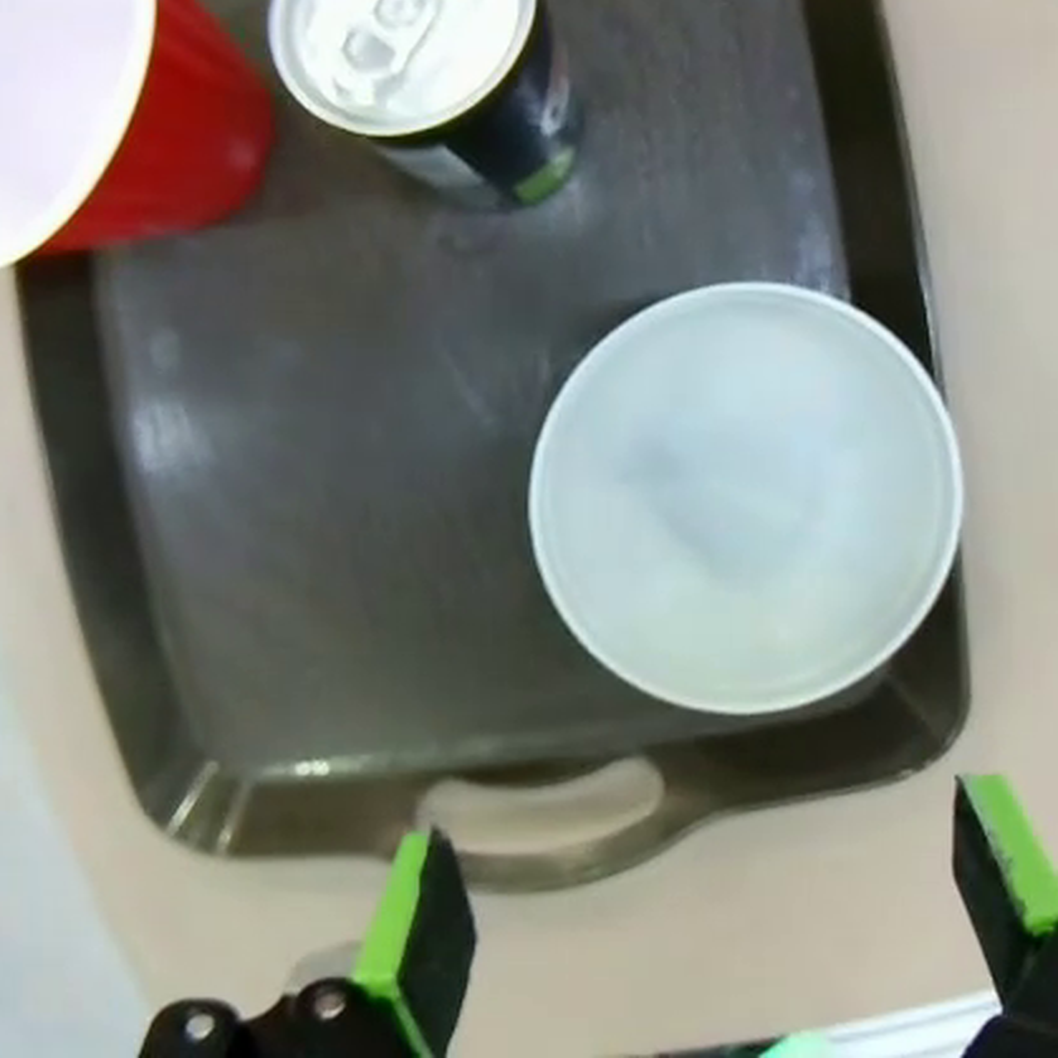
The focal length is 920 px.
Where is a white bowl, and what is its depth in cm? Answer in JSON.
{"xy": [746, 483], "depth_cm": 27.0}
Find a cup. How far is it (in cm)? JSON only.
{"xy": [59, 104], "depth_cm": 15.7}
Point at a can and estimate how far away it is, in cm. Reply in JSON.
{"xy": [412, 41], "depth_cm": 15.1}
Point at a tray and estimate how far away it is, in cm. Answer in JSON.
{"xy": [296, 395], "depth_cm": 27.4}
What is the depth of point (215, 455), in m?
0.276
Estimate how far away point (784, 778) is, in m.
0.282
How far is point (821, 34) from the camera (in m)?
0.259
